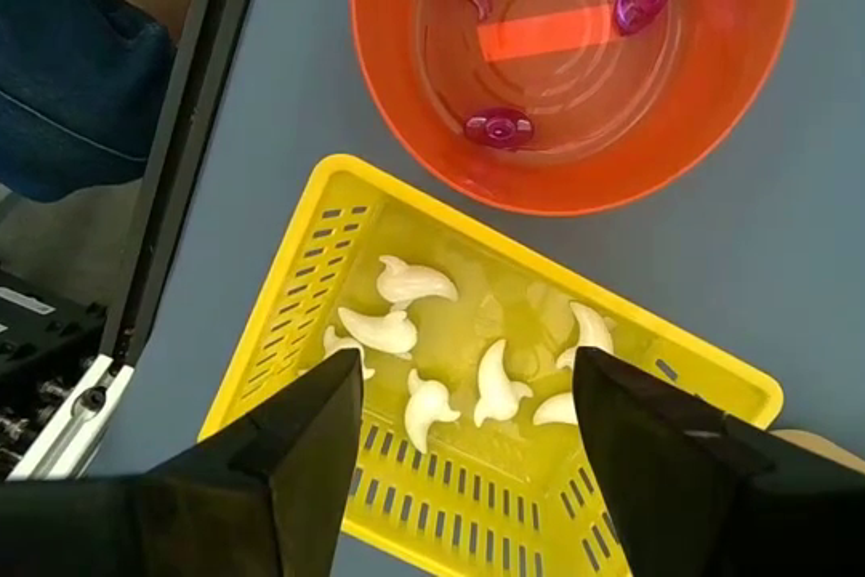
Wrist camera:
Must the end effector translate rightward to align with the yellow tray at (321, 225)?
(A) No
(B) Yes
A

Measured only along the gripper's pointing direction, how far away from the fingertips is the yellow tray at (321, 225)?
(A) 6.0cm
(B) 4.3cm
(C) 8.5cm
A

